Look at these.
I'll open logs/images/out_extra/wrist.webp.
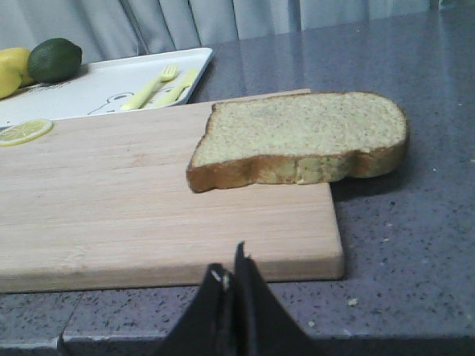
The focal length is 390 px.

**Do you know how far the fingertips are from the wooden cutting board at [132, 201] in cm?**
16.4 centimetres.

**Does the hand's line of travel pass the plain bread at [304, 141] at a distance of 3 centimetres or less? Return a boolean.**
False

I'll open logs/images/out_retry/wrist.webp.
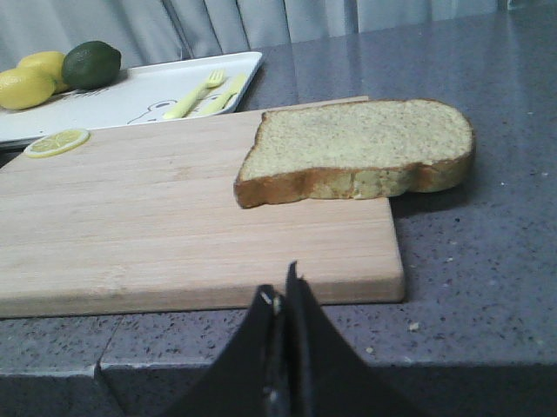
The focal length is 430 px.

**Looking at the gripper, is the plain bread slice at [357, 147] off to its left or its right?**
Right.

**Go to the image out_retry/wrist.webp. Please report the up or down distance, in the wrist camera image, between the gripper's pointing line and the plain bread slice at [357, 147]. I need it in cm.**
0.6 centimetres up.

